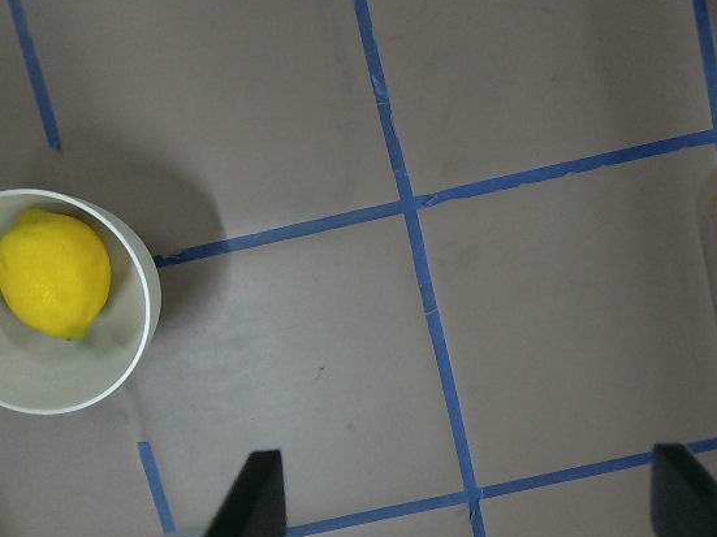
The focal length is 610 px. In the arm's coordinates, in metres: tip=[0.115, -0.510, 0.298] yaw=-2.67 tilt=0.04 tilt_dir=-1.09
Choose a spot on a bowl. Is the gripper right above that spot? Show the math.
Bowl: pixel (50, 376)
Going straight down, the gripper lands at: (436, 290)
Error right in the image ≈ -0.279 m
Error up in the image ≈ -0.050 m
Image right, in the arm's axes = (cos(yaw), sin(yaw)) = (cos(-2.67), sin(-2.67)) = (-0.891, -0.454)
Image up, in the arm's axes = (-sin(yaw), cos(yaw)) = (0.454, -0.891)
Move = error right · image right + error up · image up = -0.279 · (-0.891, -0.454) + (-0.050) · (0.454, -0.891) = (0.226, 0.171) m
Target = tip + move = (0.115, -0.510) + (0.226, 0.171) = (0.341, -0.339) m
Length of the move = √(0.226² + 0.171²) = 0.283 m
Lined up (within 0.02 m)? 0.283 ≥ 0.02, so no
